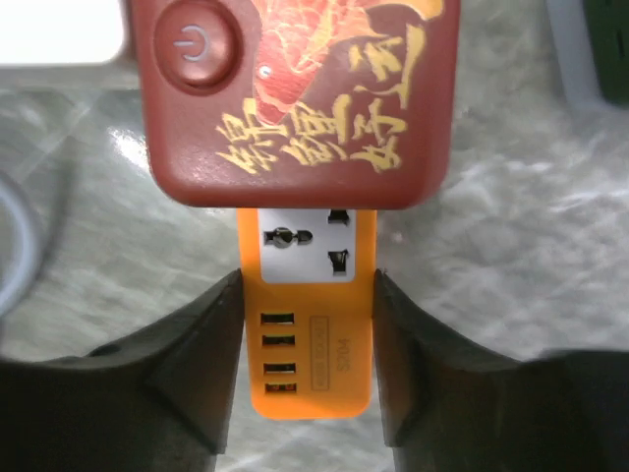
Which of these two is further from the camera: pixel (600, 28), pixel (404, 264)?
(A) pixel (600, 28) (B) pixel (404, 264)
(B)
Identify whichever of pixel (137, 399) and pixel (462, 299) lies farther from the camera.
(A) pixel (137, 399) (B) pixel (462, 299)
(B)
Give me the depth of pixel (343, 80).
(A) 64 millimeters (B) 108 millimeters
(A)
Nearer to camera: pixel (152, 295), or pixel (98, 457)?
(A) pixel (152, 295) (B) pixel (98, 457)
(B)
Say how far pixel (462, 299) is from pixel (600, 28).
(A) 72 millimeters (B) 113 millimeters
(B)
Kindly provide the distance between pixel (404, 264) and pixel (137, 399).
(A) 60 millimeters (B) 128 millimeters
(B)
